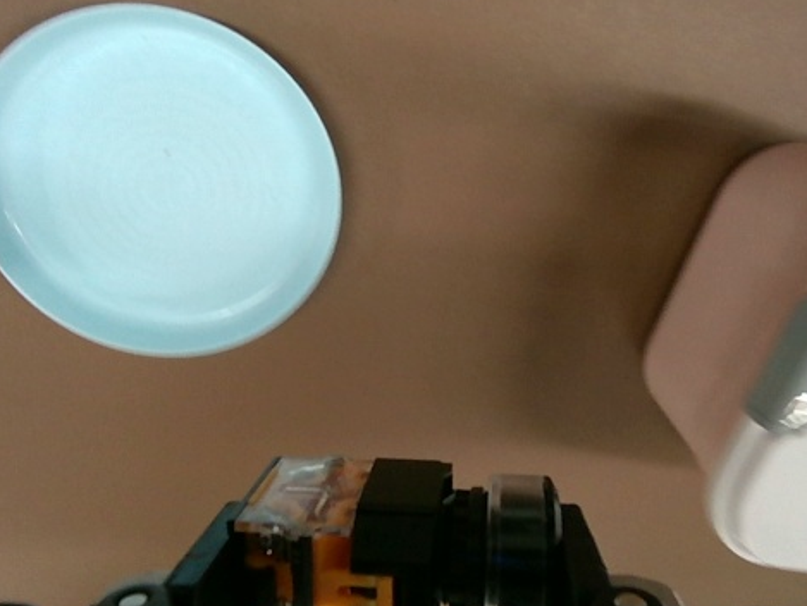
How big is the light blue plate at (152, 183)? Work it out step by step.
Physical size ≈ 18.4 cm
Opposite edges: (30, 300), (271, 59)
Size in the image = √((271 − 30)² + (300 − 59)²) = 341 px
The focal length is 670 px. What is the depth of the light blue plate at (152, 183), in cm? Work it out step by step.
Depth = focal length × physical size / size in the image = 670 × 18.4 / 341 = 36.2 cm
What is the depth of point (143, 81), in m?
0.335
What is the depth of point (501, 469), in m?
0.494
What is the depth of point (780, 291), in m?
0.335
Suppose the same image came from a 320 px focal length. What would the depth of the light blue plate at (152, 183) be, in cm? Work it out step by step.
Depth = focal length × physical size / size in the image = 320 × 18.4 / 341 = 17.3 cm
